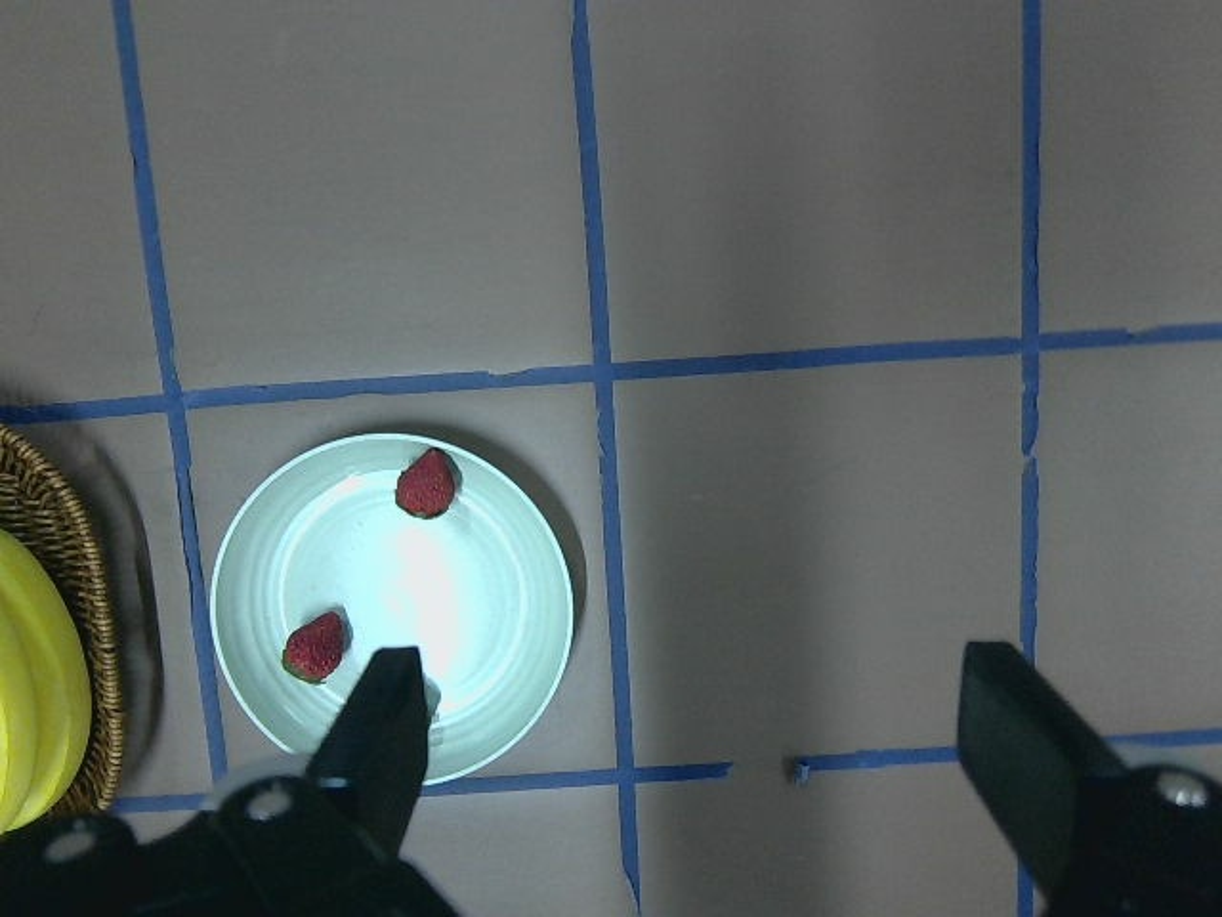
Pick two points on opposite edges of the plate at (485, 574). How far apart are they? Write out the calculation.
Real size ≈ 19.7 cm
Edges: (216, 560), (570, 645)
Size in pixels = √((570 - 216)² + (645 - 560)²) = 364 px
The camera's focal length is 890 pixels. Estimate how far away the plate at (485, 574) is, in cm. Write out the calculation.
Depth = focal length · real size / size in pixels = 890 · 19.7 / 364 = 48.2 cm
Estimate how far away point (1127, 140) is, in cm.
48.2
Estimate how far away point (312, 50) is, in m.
0.468
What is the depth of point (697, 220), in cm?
48.4
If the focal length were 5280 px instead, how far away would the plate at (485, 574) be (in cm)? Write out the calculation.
Depth = focal length · real size / size in pixels = 5280 · 19.7 / 364 = 285.8 cm
